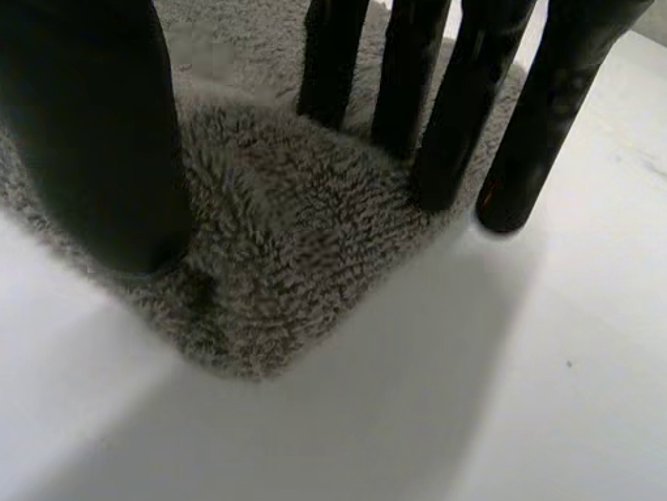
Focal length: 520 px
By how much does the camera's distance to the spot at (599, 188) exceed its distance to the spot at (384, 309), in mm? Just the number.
99
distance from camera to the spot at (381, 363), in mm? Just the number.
139
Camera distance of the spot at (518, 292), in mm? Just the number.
175
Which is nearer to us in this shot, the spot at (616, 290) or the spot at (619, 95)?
spot at (616, 290)
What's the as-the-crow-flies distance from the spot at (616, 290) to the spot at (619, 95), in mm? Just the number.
234
